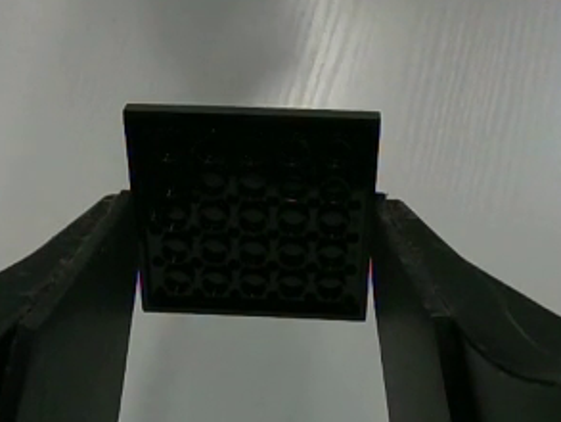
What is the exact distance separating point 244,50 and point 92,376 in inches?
8.94

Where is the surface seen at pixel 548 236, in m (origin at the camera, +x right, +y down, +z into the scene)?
(0.114, 0.011, 0.321)

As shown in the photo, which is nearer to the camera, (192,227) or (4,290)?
(4,290)

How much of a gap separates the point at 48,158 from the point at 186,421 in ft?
0.406

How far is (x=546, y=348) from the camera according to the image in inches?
3.00

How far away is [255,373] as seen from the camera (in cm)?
32.1

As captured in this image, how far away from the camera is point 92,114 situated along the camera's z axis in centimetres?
31.8

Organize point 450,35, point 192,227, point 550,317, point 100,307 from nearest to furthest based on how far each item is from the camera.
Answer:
point 550,317, point 100,307, point 192,227, point 450,35

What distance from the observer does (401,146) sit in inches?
12.58

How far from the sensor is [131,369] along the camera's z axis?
0.321 metres

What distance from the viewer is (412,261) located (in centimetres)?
10.8

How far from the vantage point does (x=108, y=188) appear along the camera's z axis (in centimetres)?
31.9

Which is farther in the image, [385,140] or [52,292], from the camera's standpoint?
[385,140]

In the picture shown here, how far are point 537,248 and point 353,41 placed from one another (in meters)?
0.118

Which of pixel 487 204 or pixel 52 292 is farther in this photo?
pixel 487 204

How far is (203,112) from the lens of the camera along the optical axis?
13.9 cm

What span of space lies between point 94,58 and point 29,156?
1.96 inches

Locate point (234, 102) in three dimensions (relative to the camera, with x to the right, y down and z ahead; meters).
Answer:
(-0.020, -0.047, 0.319)

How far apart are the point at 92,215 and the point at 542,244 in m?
0.236

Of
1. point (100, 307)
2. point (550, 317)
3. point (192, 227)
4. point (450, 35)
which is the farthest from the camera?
point (450, 35)

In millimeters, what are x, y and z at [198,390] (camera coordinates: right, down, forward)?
(-34, 73, 321)

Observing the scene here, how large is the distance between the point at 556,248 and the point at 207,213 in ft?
0.710

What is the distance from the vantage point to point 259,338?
321 mm
